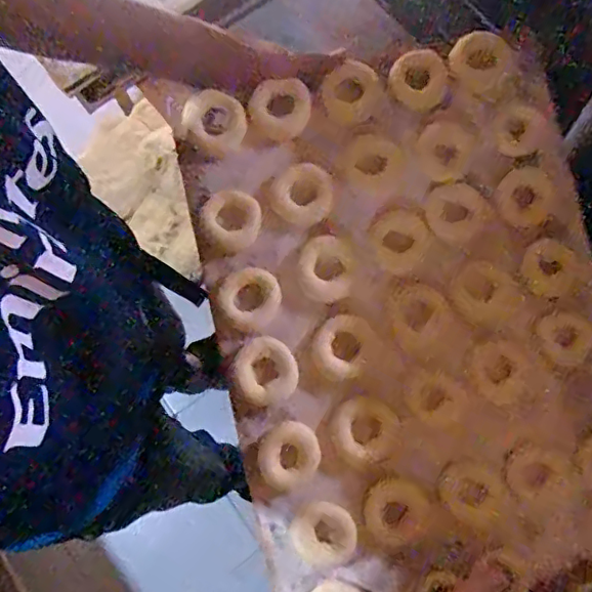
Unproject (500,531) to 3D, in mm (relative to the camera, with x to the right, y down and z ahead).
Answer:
(211, 243, 601)

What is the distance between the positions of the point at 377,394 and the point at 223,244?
226 mm

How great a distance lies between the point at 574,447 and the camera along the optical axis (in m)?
0.627

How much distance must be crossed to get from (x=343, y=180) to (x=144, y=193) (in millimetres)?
1043

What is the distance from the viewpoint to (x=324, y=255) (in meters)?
0.625

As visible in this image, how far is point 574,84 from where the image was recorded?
0.621 meters

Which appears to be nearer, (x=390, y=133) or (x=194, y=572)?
(x=194, y=572)

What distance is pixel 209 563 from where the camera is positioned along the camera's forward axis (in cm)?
57.7

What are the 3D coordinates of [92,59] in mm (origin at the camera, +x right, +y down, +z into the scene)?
(-203, -236, 582)

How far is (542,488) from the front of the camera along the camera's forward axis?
2.021ft

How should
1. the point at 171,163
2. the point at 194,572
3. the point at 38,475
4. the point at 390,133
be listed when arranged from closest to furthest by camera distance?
the point at 38,475 → the point at 194,572 → the point at 390,133 → the point at 171,163

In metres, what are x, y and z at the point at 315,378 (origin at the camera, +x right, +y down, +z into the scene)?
(0.021, 0.085, 0.603)

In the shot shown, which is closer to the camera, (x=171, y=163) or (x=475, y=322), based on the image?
(x=475, y=322)

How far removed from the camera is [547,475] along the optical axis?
62.0 centimetres

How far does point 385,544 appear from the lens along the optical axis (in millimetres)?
592

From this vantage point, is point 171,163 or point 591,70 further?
point 171,163

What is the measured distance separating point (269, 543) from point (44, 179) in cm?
41.0

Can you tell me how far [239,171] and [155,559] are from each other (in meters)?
0.396

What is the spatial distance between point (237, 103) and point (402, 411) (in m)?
0.370

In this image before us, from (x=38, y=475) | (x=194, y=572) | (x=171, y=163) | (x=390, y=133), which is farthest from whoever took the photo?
(x=171, y=163)

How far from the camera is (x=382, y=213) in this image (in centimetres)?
63.3

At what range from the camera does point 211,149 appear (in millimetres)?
617

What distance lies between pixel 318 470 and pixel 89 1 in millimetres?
510
